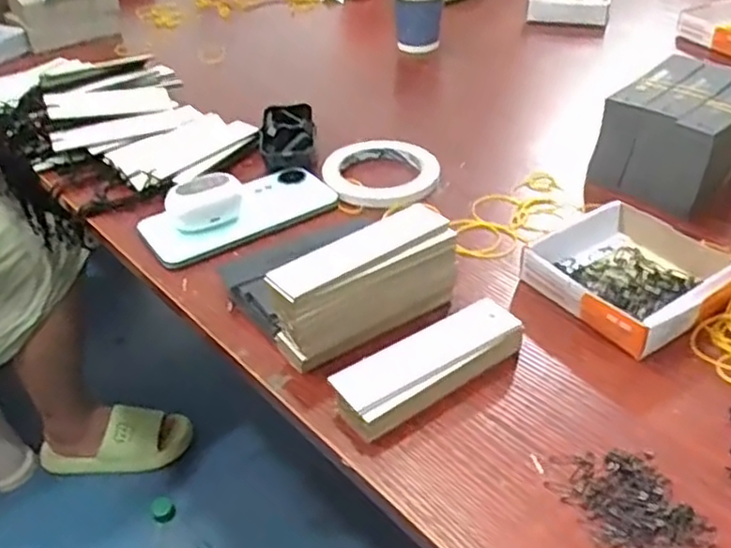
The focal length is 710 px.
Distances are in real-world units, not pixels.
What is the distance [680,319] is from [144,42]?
881 mm

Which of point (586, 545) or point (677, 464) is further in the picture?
point (677, 464)

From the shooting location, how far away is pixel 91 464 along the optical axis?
1.28m

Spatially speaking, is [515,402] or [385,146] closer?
[515,402]

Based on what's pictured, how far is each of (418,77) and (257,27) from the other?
25.5 cm

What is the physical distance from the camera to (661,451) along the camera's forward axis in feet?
1.32

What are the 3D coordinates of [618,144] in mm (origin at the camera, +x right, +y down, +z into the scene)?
(215, -111, 613)

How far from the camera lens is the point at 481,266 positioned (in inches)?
22.25

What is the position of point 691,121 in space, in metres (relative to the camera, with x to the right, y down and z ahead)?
(0.252, -0.118, 0.562)

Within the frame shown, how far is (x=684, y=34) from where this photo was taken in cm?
90.3

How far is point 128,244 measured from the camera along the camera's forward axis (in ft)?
1.93

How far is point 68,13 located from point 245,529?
83.0cm

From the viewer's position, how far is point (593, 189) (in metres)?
0.64

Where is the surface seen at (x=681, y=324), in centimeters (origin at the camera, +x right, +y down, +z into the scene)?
(20.6, 3.3, 47.3)

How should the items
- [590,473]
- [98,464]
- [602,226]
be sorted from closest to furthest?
[590,473] → [602,226] → [98,464]

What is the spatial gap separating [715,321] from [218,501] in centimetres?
91.7

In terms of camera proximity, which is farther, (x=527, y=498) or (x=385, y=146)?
(x=385, y=146)

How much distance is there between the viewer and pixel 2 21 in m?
1.02

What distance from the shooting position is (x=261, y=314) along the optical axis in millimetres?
486

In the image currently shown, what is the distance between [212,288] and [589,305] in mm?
269

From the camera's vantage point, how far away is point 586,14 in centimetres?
97.0

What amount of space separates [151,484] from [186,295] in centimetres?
90.4

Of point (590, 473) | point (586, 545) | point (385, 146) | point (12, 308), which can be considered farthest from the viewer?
point (12, 308)
